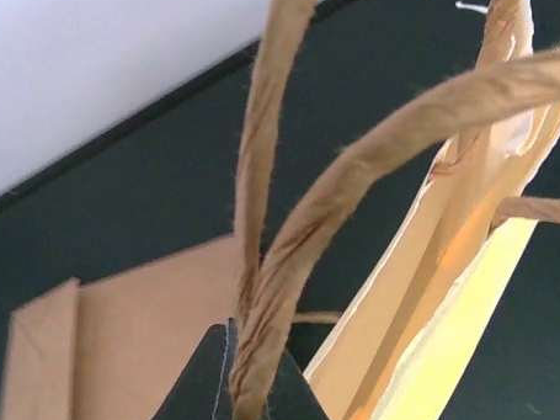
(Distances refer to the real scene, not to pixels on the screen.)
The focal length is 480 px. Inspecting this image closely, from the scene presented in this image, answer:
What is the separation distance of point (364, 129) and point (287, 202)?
0.109m

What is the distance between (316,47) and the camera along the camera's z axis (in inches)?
21.63

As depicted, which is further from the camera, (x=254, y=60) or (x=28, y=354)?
(x=254, y=60)

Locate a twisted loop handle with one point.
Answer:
(252, 196)

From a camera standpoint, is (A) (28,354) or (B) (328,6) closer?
(A) (28,354)

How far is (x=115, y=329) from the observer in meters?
0.503

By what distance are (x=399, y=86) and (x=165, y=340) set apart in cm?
35.2

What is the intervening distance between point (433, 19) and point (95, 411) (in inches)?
21.37

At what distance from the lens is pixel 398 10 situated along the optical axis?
53.3 centimetres

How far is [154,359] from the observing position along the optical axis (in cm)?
48.1

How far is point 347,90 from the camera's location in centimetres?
52.2

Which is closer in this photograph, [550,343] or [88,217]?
[550,343]

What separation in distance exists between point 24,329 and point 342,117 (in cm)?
42.1

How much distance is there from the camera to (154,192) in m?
0.555

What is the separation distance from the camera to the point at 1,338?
0.560m

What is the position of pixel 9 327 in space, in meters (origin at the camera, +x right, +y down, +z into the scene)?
(-0.325, 0.141, 0.560)

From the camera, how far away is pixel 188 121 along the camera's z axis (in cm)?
57.1

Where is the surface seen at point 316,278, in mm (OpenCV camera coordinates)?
(34, 65, 473)
